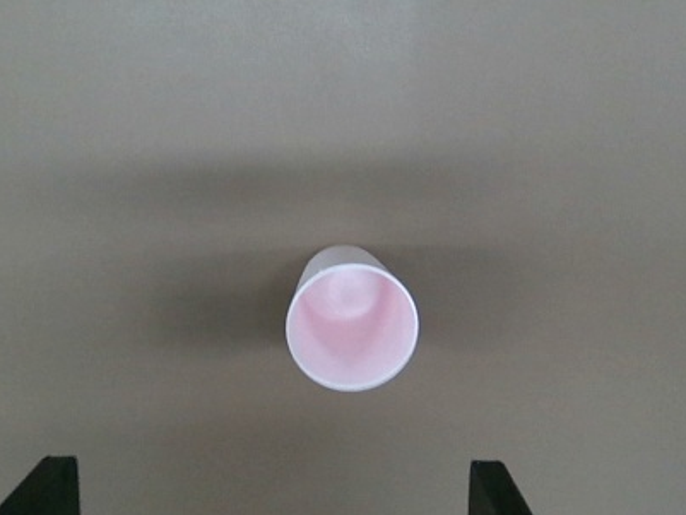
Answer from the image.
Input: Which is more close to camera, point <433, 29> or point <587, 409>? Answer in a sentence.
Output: Looking at point <433, 29> and point <587, 409>, what sits nearer the lens is point <433, 29>.
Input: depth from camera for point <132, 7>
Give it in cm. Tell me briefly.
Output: From the lens, point <132, 7> is about 39.9cm away.
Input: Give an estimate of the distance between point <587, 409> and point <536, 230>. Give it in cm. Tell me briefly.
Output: The distance separating point <587, 409> and point <536, 230> is roughly 14.7cm.
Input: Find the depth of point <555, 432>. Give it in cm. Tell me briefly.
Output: The picture puts point <555, 432> at a depth of 50.8cm.
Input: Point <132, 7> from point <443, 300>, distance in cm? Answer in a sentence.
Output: The segment joining point <132, 7> and point <443, 300> has a length of 28.3cm.
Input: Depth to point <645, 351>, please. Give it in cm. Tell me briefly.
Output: The distance between the lens and point <645, 351> is 49.6cm.
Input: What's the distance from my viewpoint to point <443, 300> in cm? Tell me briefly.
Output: In this image, the depth of point <443, 300> is roughly 47.1cm.
